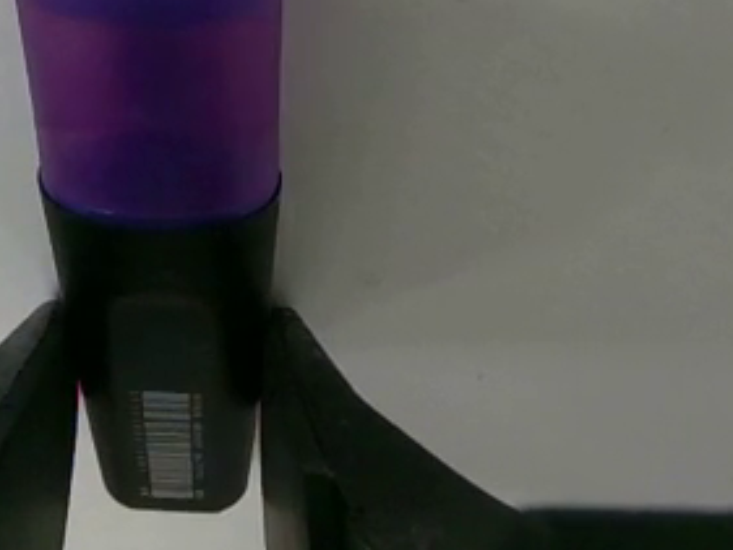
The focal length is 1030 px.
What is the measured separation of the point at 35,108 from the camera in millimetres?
105

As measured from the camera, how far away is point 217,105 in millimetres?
99

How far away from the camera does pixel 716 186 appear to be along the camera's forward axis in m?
0.13

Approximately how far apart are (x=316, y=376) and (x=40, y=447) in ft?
0.11

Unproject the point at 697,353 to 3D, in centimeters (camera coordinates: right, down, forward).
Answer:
(4.7, 1.1, 15.8)

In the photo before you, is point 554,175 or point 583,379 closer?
point 554,175

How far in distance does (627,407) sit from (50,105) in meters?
0.10

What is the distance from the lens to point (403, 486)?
8.6cm

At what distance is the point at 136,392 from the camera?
5.35 inches

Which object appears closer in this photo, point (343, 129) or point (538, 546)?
point (538, 546)

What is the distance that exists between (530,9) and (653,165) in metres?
0.03

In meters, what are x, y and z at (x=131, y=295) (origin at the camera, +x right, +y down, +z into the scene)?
(-0.028, 0.002, 0.119)

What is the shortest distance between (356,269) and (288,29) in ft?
0.13

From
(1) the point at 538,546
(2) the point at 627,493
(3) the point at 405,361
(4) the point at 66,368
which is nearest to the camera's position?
(1) the point at 538,546

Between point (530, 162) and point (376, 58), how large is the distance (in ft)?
0.08

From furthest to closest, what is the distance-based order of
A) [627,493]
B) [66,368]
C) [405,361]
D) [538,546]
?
1. [627,493]
2. [405,361]
3. [66,368]
4. [538,546]

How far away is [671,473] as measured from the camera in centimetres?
18.4

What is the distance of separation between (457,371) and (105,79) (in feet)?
0.27

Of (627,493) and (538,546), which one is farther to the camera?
(627,493)

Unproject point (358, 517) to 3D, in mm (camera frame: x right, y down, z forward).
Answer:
(-1, 17, 75)

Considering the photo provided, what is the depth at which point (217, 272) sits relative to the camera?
0.387ft

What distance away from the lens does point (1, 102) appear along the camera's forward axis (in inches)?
4.50

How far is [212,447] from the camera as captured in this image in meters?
0.15
